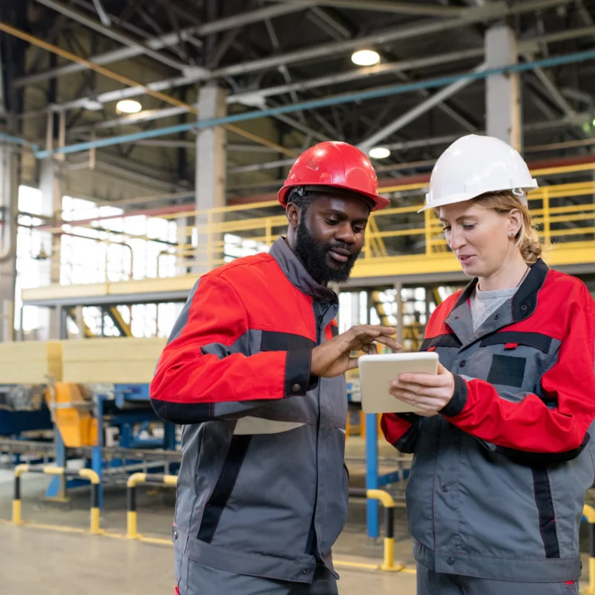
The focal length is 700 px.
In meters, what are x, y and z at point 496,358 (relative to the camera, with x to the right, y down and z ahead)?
(0.61, 0.19, 2.15)

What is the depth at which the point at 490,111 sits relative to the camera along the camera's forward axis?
12750 millimetres

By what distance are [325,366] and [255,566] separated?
674 mm

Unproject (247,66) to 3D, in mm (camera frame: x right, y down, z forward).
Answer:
(-1129, -5227, 15719)

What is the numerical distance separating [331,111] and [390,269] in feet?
37.1

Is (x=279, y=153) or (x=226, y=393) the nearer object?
(x=226, y=393)

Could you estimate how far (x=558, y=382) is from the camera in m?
2.03

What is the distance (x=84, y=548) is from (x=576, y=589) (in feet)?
21.3

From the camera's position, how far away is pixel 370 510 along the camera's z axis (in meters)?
7.38

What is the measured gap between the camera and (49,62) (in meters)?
19.0

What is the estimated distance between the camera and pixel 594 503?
8.08 meters

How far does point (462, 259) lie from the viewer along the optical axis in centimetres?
229

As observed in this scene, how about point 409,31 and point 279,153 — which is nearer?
point 409,31

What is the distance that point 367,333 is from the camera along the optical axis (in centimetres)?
193

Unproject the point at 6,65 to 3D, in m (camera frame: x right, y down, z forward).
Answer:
(-7.77, -6.20, 18.58)

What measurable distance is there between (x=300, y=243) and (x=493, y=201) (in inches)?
25.7

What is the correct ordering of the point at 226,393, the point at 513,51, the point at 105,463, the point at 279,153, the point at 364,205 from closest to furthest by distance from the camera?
the point at 226,393
the point at 364,205
the point at 105,463
the point at 513,51
the point at 279,153

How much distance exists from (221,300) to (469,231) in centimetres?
83

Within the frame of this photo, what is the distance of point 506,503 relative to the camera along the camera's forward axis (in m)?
2.04

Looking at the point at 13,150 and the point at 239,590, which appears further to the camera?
the point at 13,150

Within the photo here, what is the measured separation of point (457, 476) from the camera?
214 centimetres

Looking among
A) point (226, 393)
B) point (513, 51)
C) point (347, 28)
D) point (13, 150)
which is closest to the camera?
point (226, 393)

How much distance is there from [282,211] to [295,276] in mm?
23649
